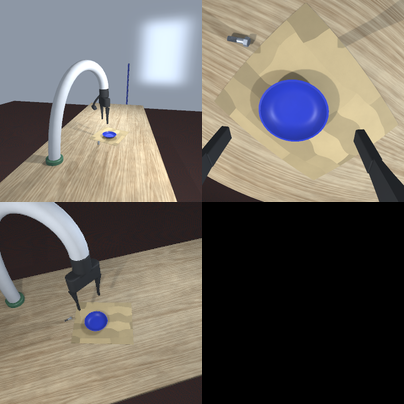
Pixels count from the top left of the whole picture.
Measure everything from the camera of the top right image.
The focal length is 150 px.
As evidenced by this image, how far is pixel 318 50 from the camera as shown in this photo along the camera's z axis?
0.650 feet

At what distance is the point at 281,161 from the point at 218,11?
289mm

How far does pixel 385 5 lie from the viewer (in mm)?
167

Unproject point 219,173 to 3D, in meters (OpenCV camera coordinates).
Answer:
(-0.212, 0.188, 0.319)

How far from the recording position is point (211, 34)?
0.19 metres

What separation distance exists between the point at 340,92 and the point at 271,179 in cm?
24.9

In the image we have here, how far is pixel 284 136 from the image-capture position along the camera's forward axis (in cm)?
23.6

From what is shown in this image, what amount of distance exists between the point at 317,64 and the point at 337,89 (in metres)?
0.05

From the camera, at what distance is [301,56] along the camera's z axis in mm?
202

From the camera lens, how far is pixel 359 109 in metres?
0.23

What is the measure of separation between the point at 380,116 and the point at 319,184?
208mm

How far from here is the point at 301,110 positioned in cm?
23.2

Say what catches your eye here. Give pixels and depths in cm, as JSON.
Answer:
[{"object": "bowl", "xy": [293, 110], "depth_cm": 23.2}, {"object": "bolt", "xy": [239, 40], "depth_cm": 18.5}]

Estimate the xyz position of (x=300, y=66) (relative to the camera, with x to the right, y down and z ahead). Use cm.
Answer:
(-0.3, -4.8, 20.8)

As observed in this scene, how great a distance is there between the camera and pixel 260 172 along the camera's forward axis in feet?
1.00
